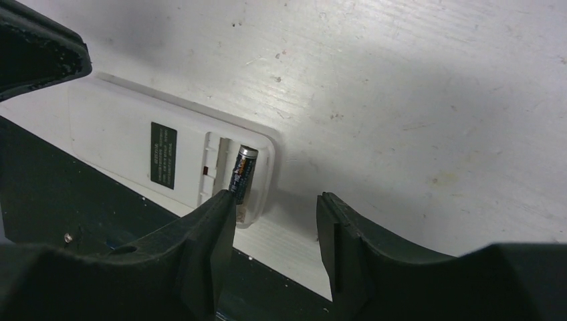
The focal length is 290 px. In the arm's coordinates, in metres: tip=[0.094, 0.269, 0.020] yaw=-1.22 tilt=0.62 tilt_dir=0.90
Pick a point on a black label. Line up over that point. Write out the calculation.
Black label: at (164, 135)
Going straight down, the gripper lands at: (285, 184)
Error right in the image ~ -0.063 m
Error up in the image ~ 0.027 m
Image right, in the arm's axes = (cos(yaw), sin(yaw)) = (cos(-1.22), sin(-1.22)) = (0.344, -0.939)
Image up, in the arm's axes = (-sin(yaw), cos(yaw)) = (0.939, 0.344)
Move = error right * image right + error up * image up = -0.063 * (0.344, -0.939) + 0.027 * (0.939, 0.344) = (0.004, 0.068) m
Goal = tip + move = (0.094, 0.269) + (0.004, 0.068) = (0.098, 0.337) m
Distance to move = sqrt(0.004**2 + 0.068**2) = 0.068 m
Already lined up (within 0.02 m)? 0.068 >= 0.02, so no
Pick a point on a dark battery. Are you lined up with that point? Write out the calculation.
Dark battery: at (243, 170)
Going straight down, the gripper lands at: (285, 184)
Error right in the image ~ -0.018 m
Error up in the image ~ 0.011 m
Image right, in the arm's axes = (cos(yaw), sin(yaw)) = (cos(-1.22), sin(-1.22)) = (0.344, -0.939)
Image up, in the arm's axes = (-sin(yaw), cos(yaw)) = (0.939, 0.344)
Move = error right * image right + error up * image up = -0.018 * (0.344, -0.939) + 0.011 * (0.939, 0.344) = (0.004, 0.021) m
Goal = tip + move = (0.094, 0.269) + (0.004, 0.021) = (0.098, 0.290) m
Distance to move = sqrt(0.004**2 + 0.021**2) = 0.021 m
Lined up (within 0.02 m)? 0.021 >= 0.02, so no
